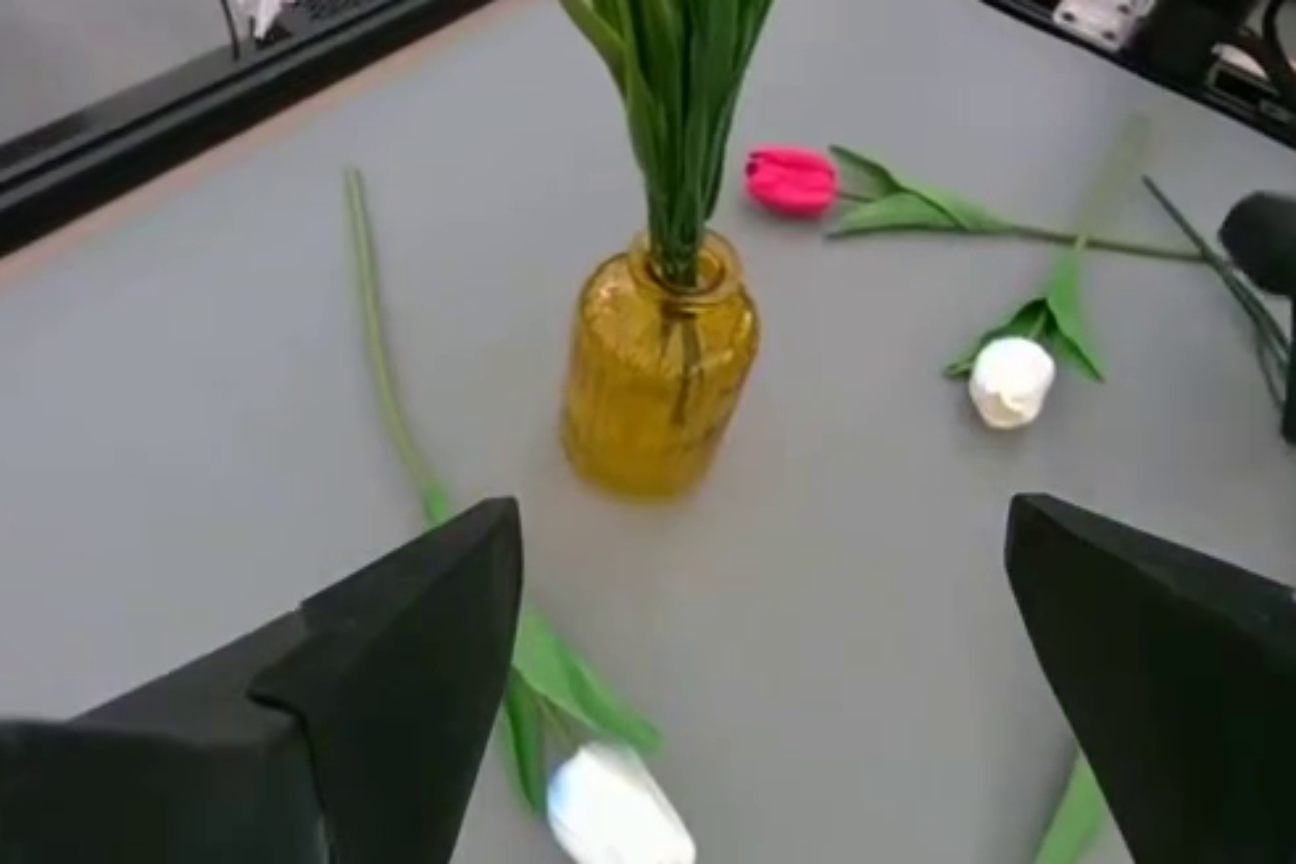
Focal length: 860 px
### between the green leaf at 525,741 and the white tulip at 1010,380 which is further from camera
The white tulip.

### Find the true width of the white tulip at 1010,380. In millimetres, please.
32 millimetres.

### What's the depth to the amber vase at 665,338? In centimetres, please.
26 centimetres.

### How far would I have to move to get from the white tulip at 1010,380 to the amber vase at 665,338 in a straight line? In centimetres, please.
17 centimetres.

